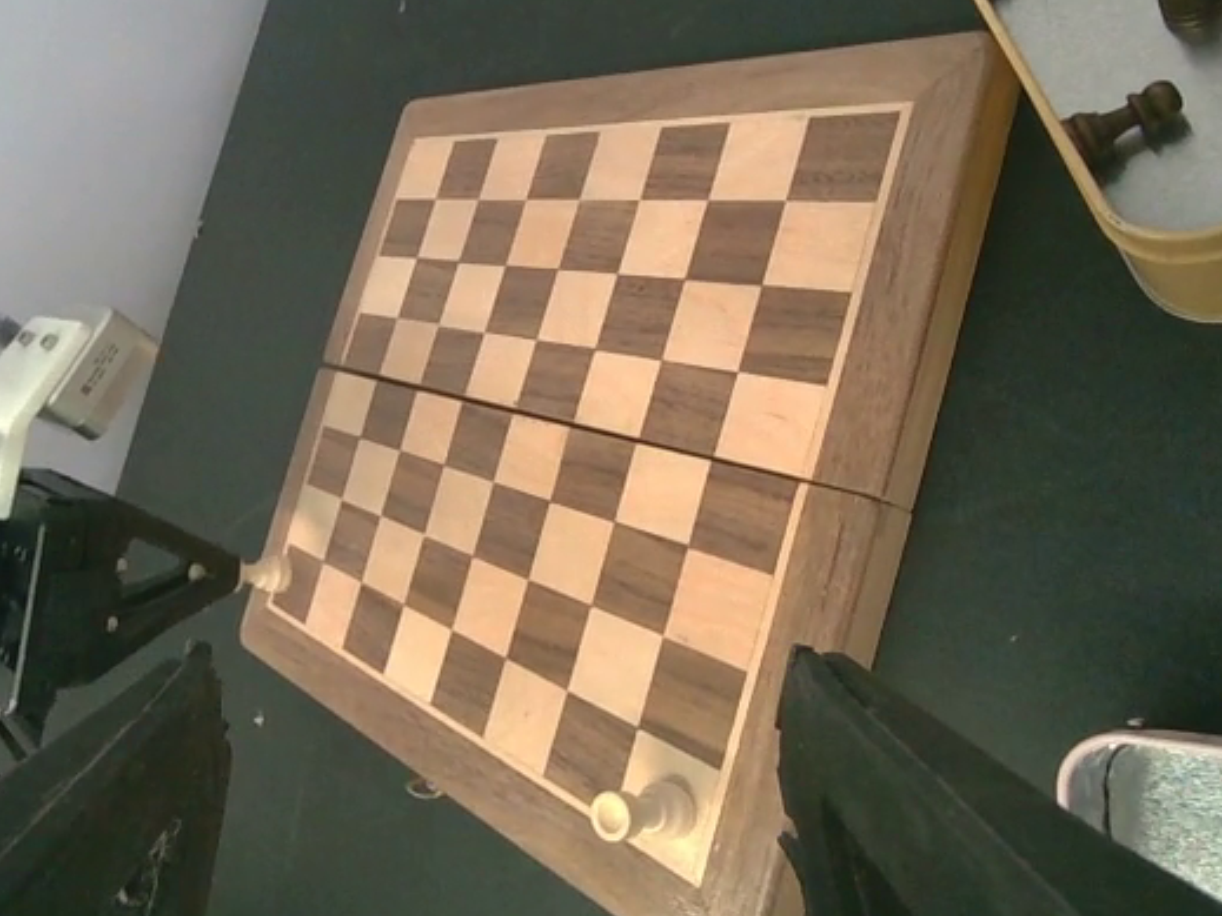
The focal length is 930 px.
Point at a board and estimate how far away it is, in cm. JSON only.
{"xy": [608, 462], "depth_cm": 32.4}
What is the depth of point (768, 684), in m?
0.263
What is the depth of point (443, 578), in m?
0.367
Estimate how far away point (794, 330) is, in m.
0.287
